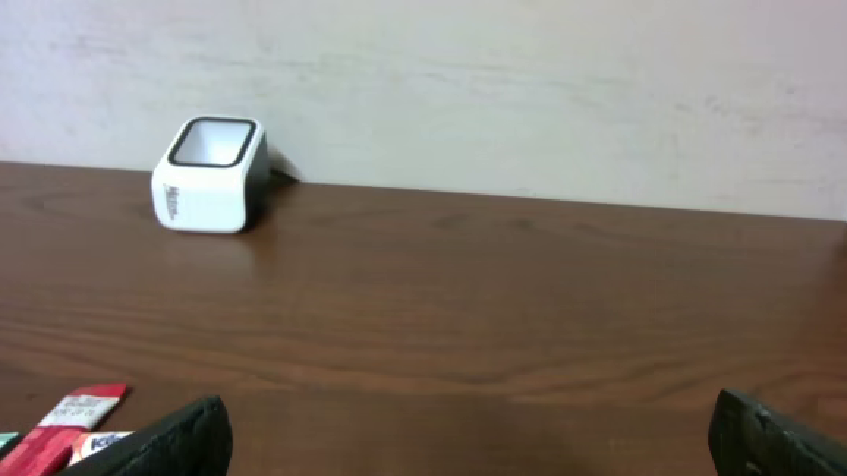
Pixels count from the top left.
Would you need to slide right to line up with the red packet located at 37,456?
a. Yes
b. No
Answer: b
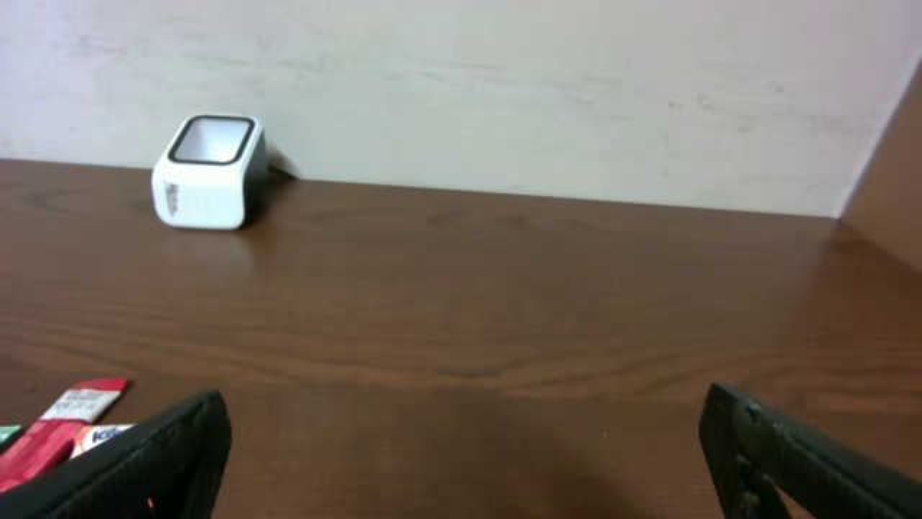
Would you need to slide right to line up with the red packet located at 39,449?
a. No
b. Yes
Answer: a
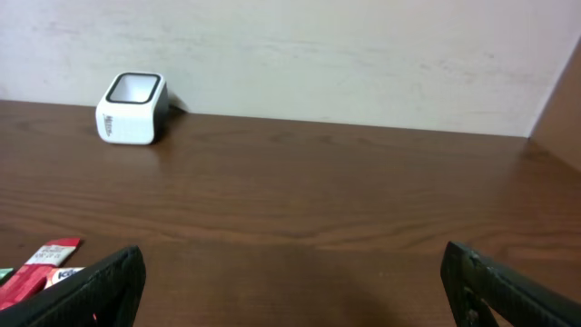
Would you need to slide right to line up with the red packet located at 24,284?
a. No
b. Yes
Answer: a
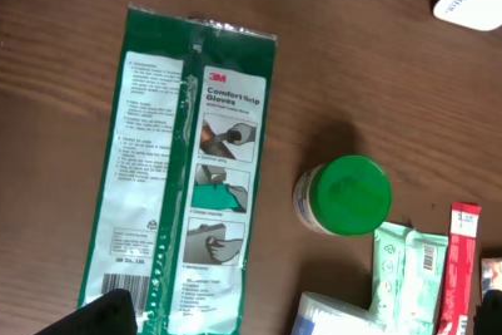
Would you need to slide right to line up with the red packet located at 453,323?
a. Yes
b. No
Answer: a
